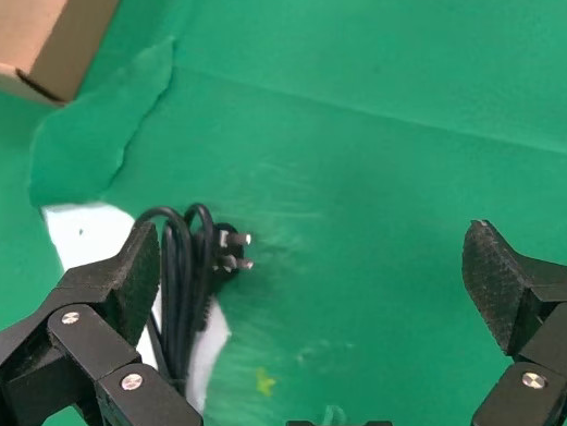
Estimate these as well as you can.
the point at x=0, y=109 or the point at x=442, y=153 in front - the point at x=442, y=153
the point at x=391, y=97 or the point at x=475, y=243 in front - the point at x=475, y=243
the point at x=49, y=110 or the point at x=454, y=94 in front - the point at x=454, y=94
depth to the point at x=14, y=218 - 34.9 cm
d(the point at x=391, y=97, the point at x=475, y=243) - 19.6 cm
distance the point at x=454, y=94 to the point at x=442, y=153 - 4.3 cm
